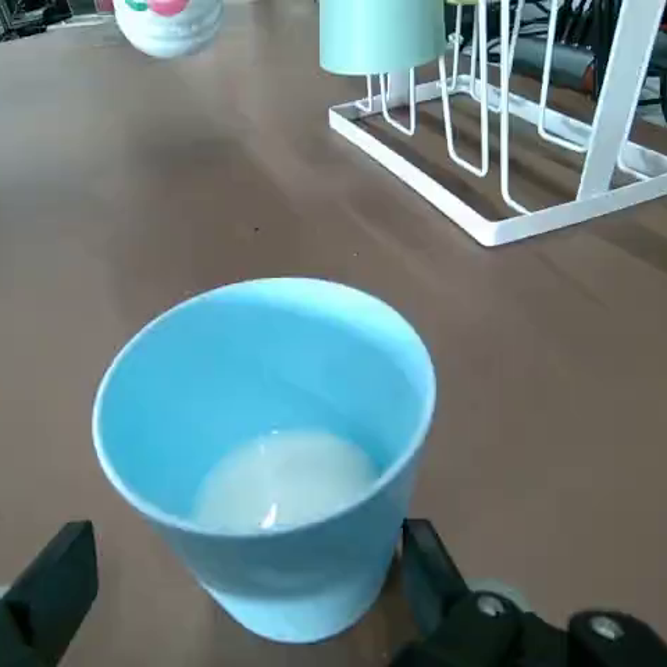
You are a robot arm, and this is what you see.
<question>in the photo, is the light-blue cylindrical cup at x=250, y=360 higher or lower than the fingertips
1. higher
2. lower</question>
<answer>1. higher</answer>
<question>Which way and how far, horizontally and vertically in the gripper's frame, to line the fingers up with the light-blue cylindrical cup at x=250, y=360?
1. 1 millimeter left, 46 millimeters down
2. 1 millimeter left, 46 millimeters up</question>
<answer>2. 1 millimeter left, 46 millimeters up</answer>
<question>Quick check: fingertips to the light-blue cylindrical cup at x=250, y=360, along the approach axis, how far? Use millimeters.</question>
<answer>11 millimeters</answer>
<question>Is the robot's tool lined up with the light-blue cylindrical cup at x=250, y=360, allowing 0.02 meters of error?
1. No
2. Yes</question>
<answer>1. No</answer>
